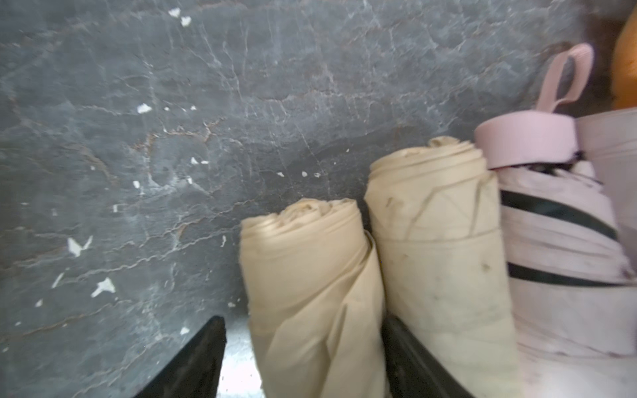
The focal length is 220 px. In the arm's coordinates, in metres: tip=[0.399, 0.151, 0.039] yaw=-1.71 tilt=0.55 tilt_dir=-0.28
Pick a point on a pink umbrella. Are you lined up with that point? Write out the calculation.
Pink umbrella: at (558, 241)
Spot straight below the gripper: (311, 301)
Gap right in the picture ≈ 0.104 m
Gap up in the picture ≈ 0.035 m
Picture right, in the arm's axes = (cos(yaw), sin(yaw)) = (cos(-1.71), sin(-1.71)) = (-0.139, -0.990)
Picture up, in the arm's axes = (-sin(yaw), cos(yaw)) = (0.990, -0.139)
Move = gap right · picture right + gap up · picture up = 0.104 · (-0.139, -0.990) + 0.035 · (0.990, -0.139) = (0.020, -0.108) m
New position = tip + move = (0.399, 0.151) + (0.020, -0.108) = (0.419, 0.043) m
Distance to move = √(0.020² + (-0.108)²) = 0.110 m
Lined up (within 0.02 m)? 0.110 ≥ 0.02, so no
